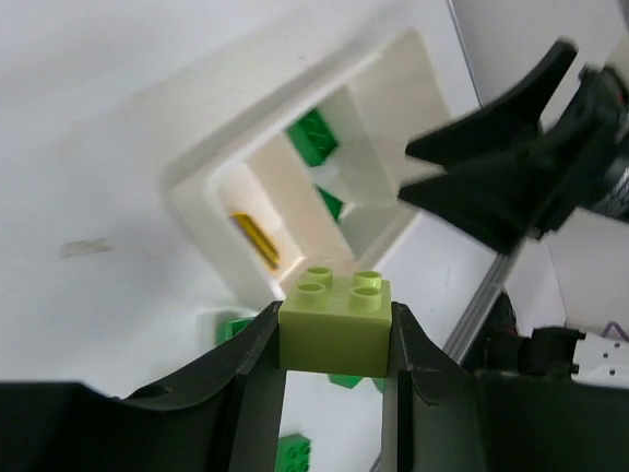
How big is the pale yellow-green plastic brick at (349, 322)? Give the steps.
True size: about 3.1 cm
Edge pixels: (278, 315), (390, 326)
Size in pixels = sqrt((390 - 278)^2 + (326 - 315)^2) = 113 px
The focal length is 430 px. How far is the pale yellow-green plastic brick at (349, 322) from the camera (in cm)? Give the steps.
Distance = focal length * true size / size in pixels = 430 * 3.1 / 113 = 11.8 cm
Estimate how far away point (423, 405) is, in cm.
6.4
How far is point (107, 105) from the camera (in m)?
0.293
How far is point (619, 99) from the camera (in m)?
0.221
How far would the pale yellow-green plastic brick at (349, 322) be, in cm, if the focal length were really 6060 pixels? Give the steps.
Distance = focal length * true size / size in pixels = 6060 * 3.1 / 113 = 166.2 cm
